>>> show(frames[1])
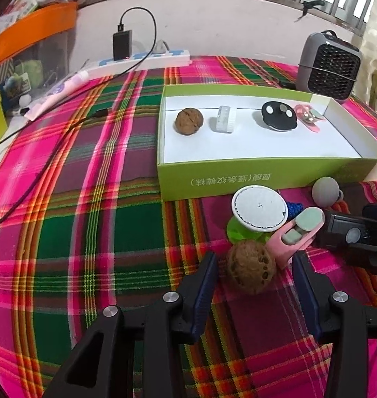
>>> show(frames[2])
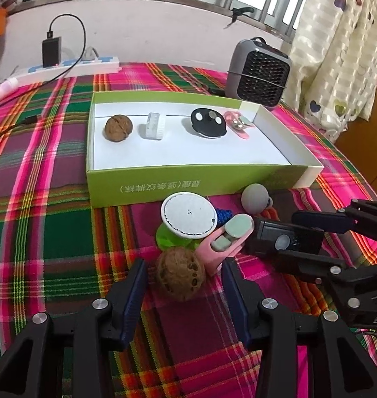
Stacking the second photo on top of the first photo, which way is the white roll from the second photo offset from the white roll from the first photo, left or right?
left
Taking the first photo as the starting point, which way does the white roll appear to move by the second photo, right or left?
left
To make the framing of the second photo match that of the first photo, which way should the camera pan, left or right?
left
